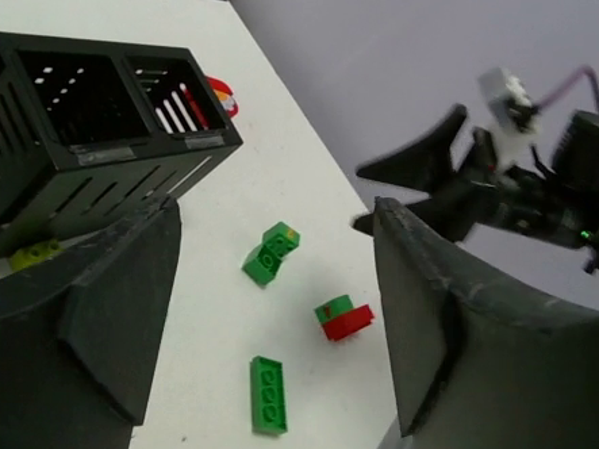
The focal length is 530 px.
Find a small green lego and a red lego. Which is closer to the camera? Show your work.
Small green lego: at (267, 372), depth ≈ 50.2 cm
Red lego: at (350, 322), depth ≈ 60.5 cm
Comparison: 50.2 < 60.5
Closer: small green lego
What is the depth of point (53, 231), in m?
0.40
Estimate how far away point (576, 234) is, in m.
0.46
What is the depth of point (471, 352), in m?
0.06
